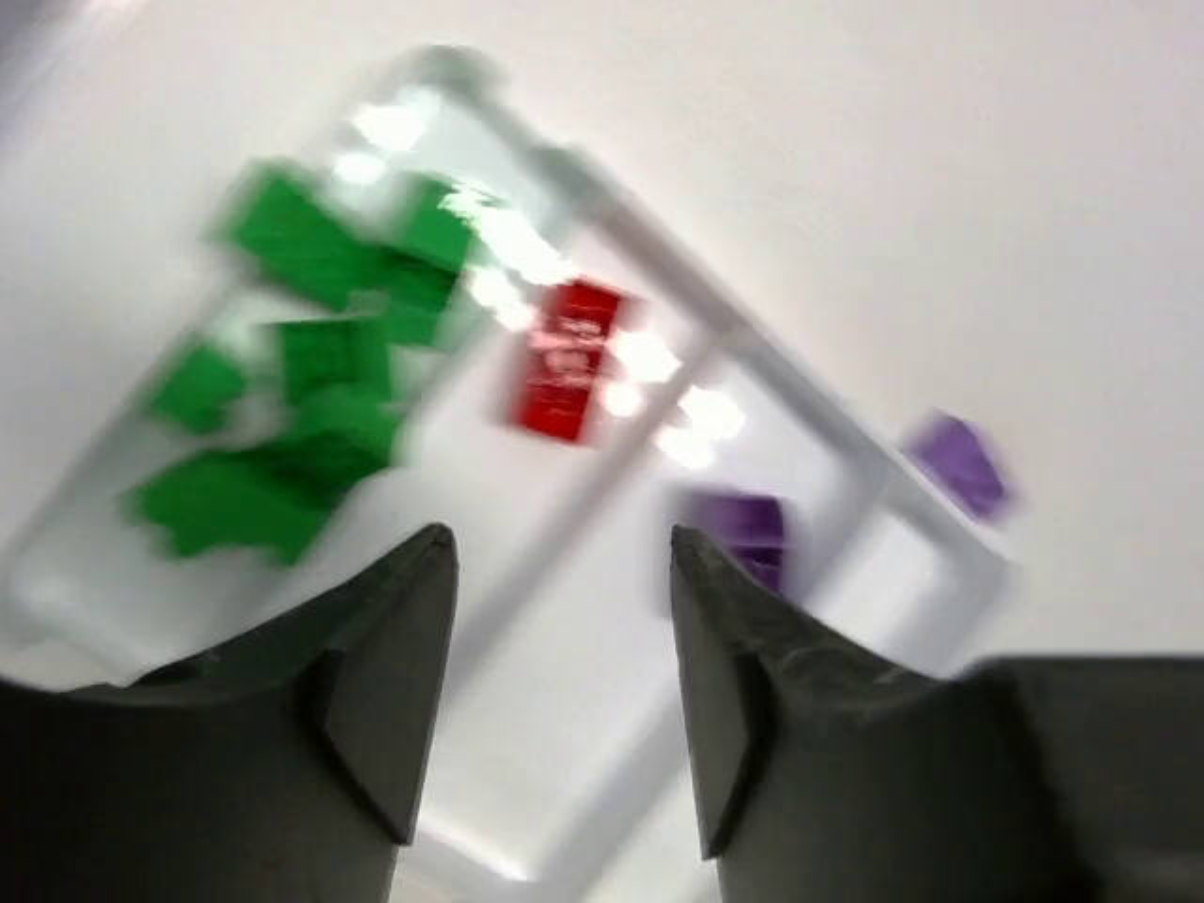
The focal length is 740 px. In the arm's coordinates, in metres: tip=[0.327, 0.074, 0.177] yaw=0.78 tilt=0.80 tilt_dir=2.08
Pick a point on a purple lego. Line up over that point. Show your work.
Purple lego: at (947, 450)
Spot straight below the gripper: (472, 450)
Error right in the image: about 0.232 m
Error up in the image: about -0.006 m
Image right, in the arm's axes = (cos(yaw), sin(yaw)) = (cos(0.78), sin(0.78)) = (0.711, 0.703)
Image up, in the arm's axes = (-sin(yaw), cos(yaw)) = (-0.703, 0.711)
Move = error right * image right + error up * image up = 0.232 * (0.711, 0.703) + (-0.006) * (-0.703, 0.711) = (0.169, 0.159) m
Target = tip + move = (0.327, 0.074) + (0.169, 0.159) = (0.496, 0.233) m
Length of the move = sqrt(0.169^2 + 0.159^2) = 0.232 m
Lined up before moving (within 0.02 m)? 0.232 >= 0.02, so no
